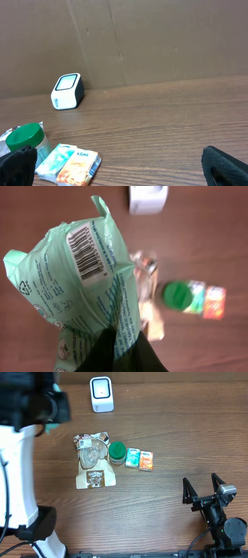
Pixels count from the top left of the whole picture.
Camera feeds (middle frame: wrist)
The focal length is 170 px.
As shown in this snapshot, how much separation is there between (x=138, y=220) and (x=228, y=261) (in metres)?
0.273

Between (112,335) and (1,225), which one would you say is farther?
(1,225)

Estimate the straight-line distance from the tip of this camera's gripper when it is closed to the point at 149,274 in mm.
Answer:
359

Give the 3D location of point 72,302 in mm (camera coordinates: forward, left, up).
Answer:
(98, 30, -13)

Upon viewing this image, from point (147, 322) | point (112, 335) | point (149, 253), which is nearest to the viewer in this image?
point (112, 335)

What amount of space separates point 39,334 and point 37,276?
0.394 metres

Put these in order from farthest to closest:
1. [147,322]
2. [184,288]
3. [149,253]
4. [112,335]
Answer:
1. [149,253]
2. [147,322]
3. [184,288]
4. [112,335]

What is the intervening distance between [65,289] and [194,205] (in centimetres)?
48.6

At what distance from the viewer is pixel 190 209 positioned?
46.7 centimetres

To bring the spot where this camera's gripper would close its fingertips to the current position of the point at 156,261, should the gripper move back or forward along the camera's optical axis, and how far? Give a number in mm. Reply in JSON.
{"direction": "forward", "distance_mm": 358}

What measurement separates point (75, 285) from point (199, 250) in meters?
0.444

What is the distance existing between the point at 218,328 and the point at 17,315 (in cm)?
52.9

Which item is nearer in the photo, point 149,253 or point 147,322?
point 147,322

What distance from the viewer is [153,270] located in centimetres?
44.6

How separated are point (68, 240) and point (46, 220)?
0.415m

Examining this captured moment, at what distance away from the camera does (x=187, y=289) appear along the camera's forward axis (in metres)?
0.367

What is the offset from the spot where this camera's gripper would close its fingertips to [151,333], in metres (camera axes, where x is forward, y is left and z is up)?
(0.336, -0.072, -0.105)

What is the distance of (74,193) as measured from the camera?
0.450m

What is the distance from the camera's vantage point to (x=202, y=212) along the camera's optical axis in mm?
469

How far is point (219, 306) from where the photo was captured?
43.1 cm

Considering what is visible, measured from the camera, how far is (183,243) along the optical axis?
1.510 ft

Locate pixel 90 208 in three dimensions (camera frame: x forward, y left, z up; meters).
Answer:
(0.450, 0.090, 0.190)

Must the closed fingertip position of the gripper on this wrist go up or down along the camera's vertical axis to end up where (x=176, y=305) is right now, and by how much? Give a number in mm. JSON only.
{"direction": "down", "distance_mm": 24}

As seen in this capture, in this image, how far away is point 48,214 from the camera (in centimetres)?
44.3

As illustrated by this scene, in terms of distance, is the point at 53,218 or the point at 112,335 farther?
the point at 53,218

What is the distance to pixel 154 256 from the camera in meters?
0.453

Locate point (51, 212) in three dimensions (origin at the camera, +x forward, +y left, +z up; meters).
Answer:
(0.443, 0.193, 0.179)
